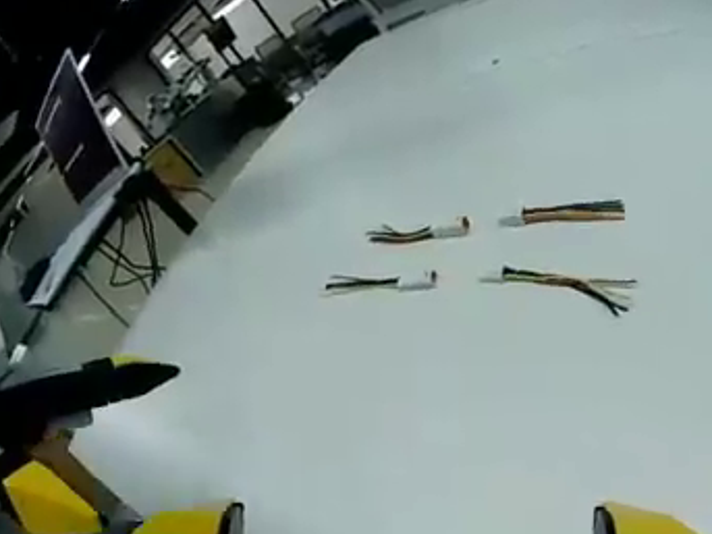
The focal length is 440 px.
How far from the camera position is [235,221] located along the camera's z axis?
61.3 cm

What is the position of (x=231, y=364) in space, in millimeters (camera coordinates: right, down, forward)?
(-107, 80, 357)

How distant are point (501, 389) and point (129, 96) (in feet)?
21.582

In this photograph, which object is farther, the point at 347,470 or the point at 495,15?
the point at 495,15

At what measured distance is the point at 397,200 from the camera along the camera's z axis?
0.385 meters

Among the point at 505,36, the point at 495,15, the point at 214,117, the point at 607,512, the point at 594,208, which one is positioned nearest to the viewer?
the point at 607,512

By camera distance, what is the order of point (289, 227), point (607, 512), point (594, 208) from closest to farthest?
point (607, 512), point (594, 208), point (289, 227)

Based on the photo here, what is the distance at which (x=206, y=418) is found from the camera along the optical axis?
325 millimetres

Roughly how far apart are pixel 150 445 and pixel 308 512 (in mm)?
218

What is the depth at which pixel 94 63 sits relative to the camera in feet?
15.698

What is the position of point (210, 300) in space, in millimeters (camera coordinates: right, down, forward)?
(-165, 34, 477)

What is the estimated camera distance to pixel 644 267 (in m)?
0.195

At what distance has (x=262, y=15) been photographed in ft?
16.445

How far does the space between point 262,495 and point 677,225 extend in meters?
0.293

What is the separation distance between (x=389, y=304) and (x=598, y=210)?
0.494ft

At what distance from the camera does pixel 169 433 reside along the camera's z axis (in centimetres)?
34.5

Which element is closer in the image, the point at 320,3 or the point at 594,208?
the point at 594,208

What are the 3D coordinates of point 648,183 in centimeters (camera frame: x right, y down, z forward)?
(18.3, -5.9, 23.1)

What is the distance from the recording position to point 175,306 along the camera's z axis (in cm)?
53.3

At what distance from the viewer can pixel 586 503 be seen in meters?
0.137

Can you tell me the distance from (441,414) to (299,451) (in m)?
0.093

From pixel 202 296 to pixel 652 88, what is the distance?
516 mm

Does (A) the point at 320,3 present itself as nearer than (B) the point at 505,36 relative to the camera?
No
